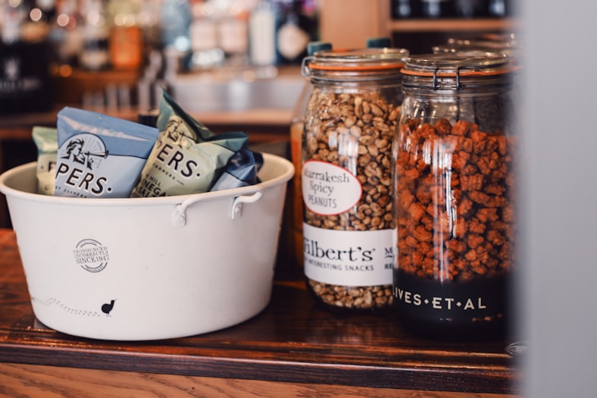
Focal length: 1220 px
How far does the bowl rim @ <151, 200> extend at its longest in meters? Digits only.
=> 0.30
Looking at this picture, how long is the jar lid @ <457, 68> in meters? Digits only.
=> 0.11
